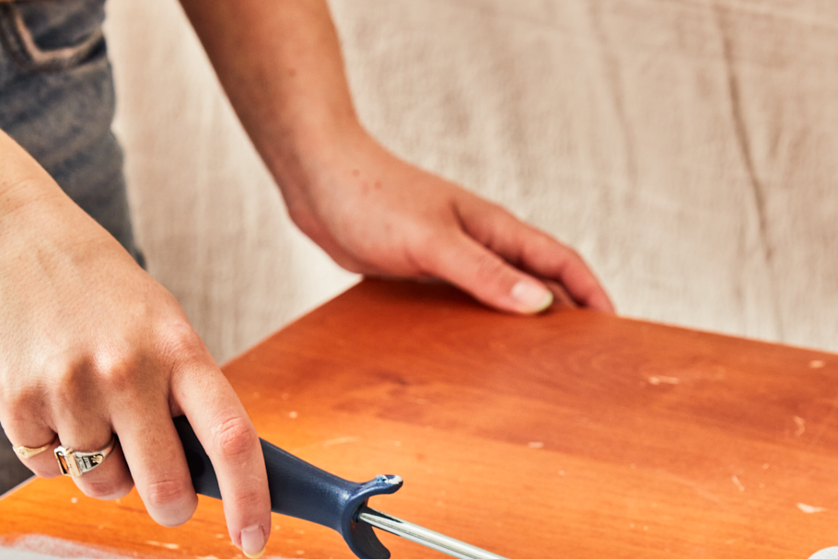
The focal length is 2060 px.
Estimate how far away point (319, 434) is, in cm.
87.2
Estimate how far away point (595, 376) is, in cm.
92.3
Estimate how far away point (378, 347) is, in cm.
95.9
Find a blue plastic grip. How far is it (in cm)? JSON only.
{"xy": [303, 493], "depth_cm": 72.8}
